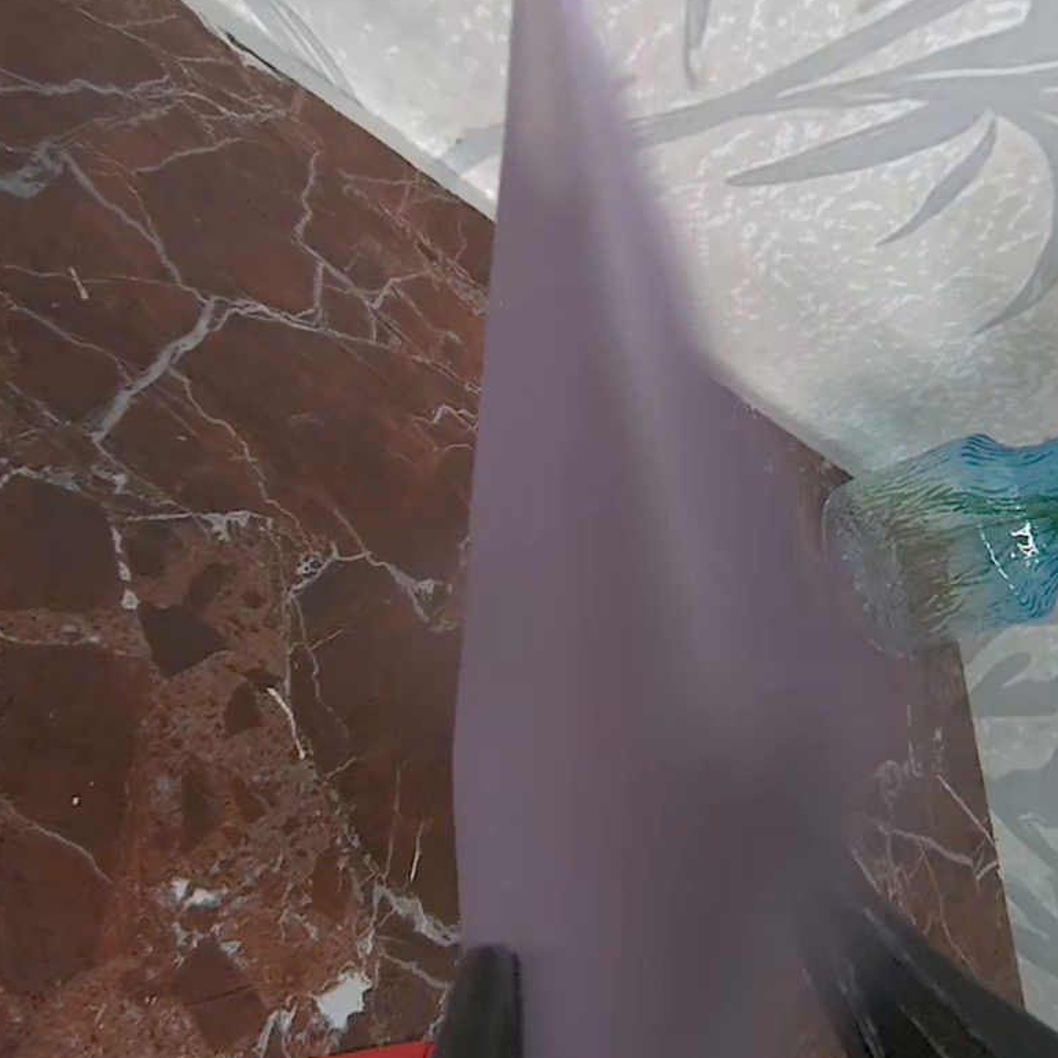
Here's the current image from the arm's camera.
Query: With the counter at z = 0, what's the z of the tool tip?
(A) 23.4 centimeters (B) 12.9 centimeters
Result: (A)
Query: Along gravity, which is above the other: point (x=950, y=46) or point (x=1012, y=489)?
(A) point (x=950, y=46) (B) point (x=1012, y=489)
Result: (A)
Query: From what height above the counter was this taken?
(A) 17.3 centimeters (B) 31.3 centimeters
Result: (B)
